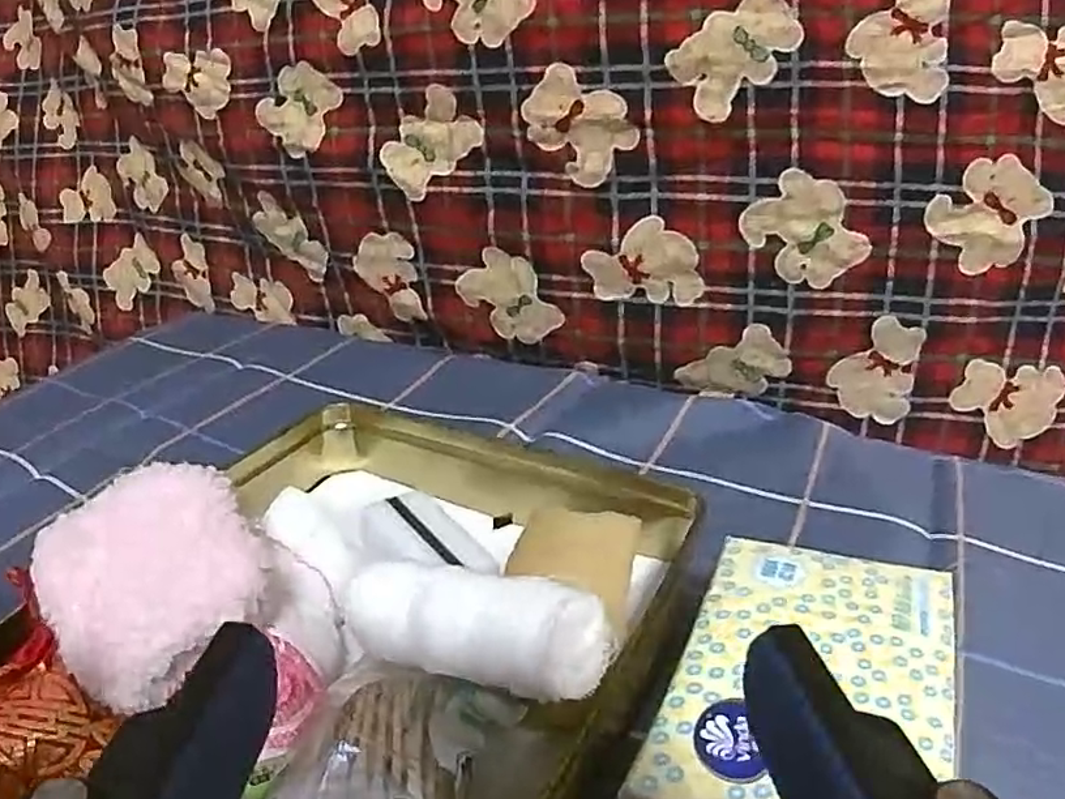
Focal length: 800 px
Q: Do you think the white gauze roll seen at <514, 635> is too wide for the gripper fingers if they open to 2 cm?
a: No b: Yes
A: b
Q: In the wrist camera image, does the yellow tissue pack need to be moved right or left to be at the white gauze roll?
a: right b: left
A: b
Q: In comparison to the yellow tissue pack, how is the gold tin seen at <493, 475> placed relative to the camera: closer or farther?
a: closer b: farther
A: b
